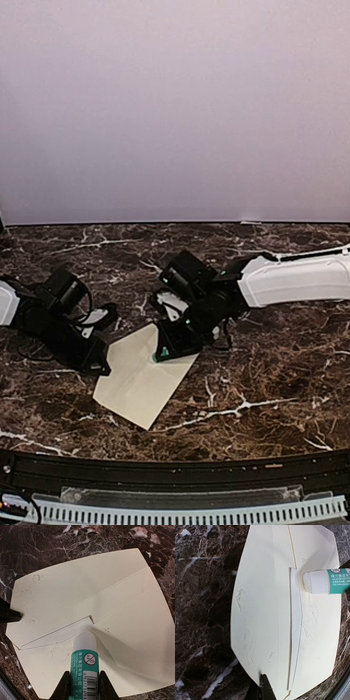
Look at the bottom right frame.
**Tell me the horizontal and vertical moves to align the end effector with the letter at (293, 634).**
Right by 3.1 centimeters, up by 2.4 centimeters.

**How much does the wrist need to advance for the fingertips to be even with the letter at (293, 634)?**
3.1 centimeters.

